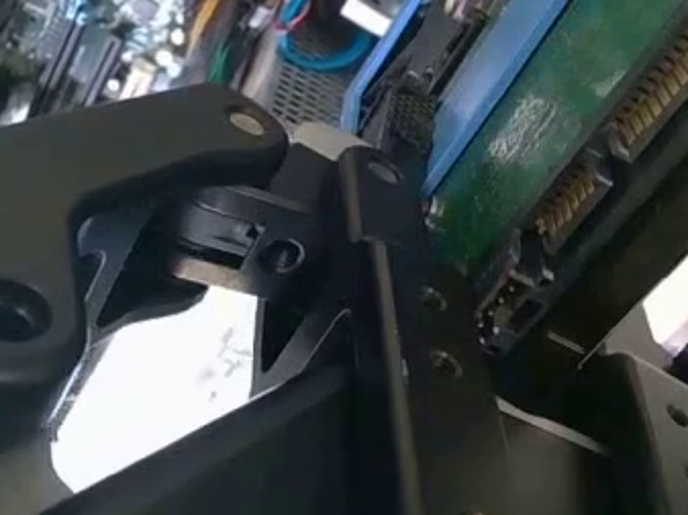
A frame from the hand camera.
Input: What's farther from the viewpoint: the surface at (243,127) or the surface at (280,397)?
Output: The surface at (243,127)
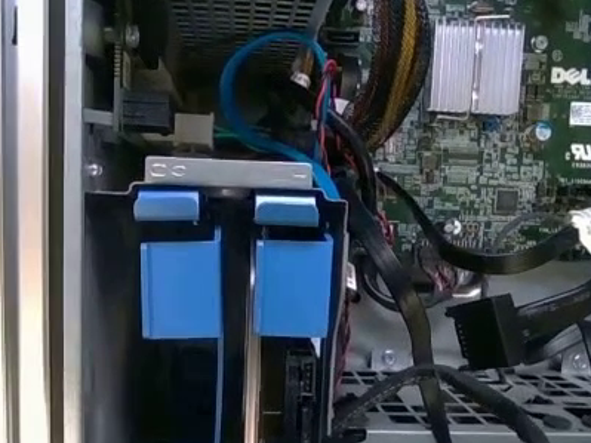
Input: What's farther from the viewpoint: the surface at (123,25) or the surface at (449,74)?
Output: The surface at (449,74)
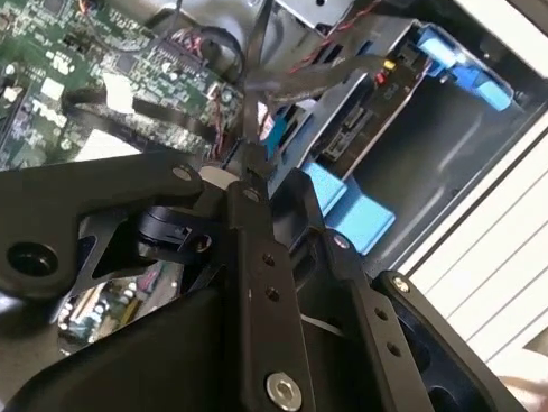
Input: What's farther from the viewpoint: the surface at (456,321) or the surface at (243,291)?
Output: The surface at (456,321)
